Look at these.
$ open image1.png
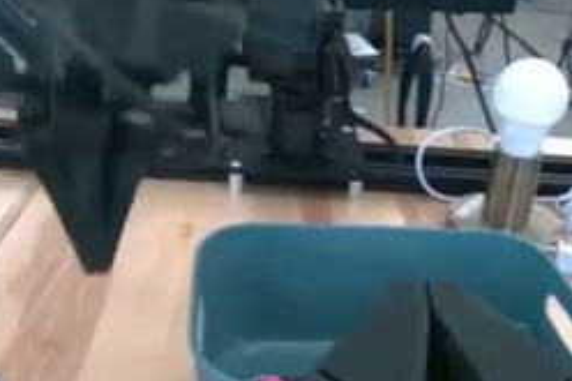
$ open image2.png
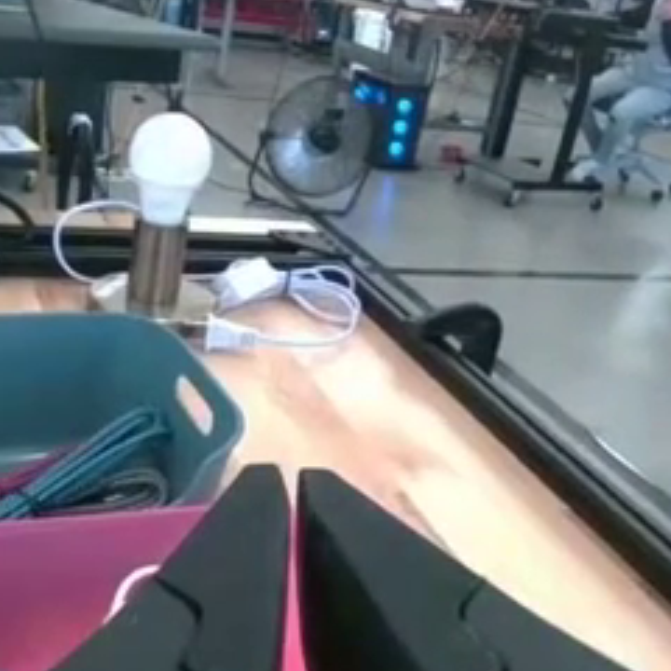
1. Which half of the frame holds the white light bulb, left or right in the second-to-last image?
right
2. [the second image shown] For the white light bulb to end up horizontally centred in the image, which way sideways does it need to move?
right
